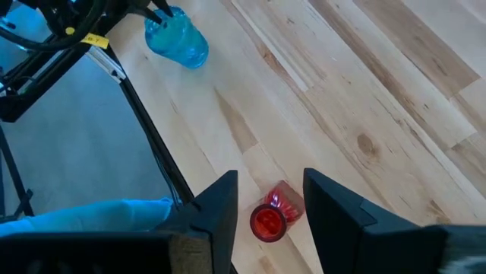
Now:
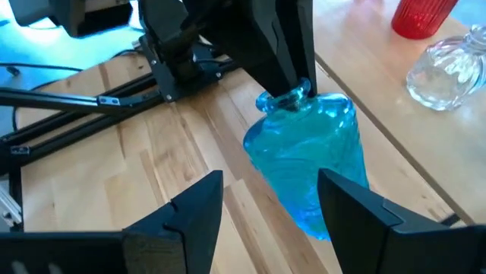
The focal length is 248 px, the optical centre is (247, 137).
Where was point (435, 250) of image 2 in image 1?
on the gripper
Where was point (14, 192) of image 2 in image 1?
[109, 56]
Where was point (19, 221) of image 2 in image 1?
[124, 76]
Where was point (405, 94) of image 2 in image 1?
out of view
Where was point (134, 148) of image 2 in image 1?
out of view
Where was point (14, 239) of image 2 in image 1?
on the gripper
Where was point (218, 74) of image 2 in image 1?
out of view
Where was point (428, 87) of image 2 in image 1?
out of view
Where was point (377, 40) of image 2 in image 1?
out of view
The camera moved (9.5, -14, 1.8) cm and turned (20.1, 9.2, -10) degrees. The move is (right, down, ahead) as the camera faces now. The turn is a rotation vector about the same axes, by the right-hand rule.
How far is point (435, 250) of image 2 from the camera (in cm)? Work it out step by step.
Same point in image 1: it moves with the camera, so can't triangulate
Estimated depth ≈ 4.8 cm
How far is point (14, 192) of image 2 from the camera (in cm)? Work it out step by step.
Same point in image 1: (109, 56)
Lens distortion: small
With the camera's turn undone = (109, 56) rotated by (-20.1, -9.2, 10) degrees = (73, 115)
Disparity in y = 115 − 192 = -77 px
Pixels from centre = 115 − 137 = -22 px
Depth = (focal length × move down − pixels from centre × move ahead) ÷ disparity = (248 × (-14) − (-22) × 1.8) ÷ (-77) = (-3472 − (-39.6)) ÷ (-77) = -3432.4 ÷ (-77) = 44.6 cm
